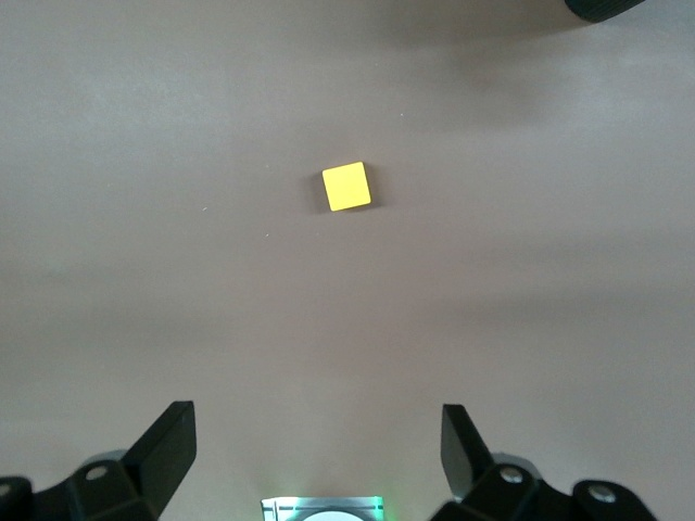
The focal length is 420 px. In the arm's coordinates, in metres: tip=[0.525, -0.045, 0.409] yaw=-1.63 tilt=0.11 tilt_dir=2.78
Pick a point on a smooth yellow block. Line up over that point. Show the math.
Smooth yellow block: pixel (345, 181)
Spot straight below the gripper: (349, 238)
Error right in the image ≈ -0.002 m
Error up in the image ≈ 0.076 m
Image right, in the arm's axes = (cos(yaw), sin(yaw)) = (cos(-1.63), sin(-1.63)) = (-0.059, -0.998)
Image up, in the arm's axes = (-sin(yaw), cos(yaw)) = (0.998, -0.059)
Move = error right × image right + error up × image up = -0.002 × (-0.059, -0.998) + 0.076 × (0.998, -0.059) = (0.076, -0.002) m
Target = tip + move = (0.525, -0.045) + (0.076, -0.002) = (0.601, -0.047) m
Length of the move = √(0.076² + (-0.002)²) = 0.076 m
Lined up to begin with (within 0.02 m)? 0.076 ≥ 0.02, so no
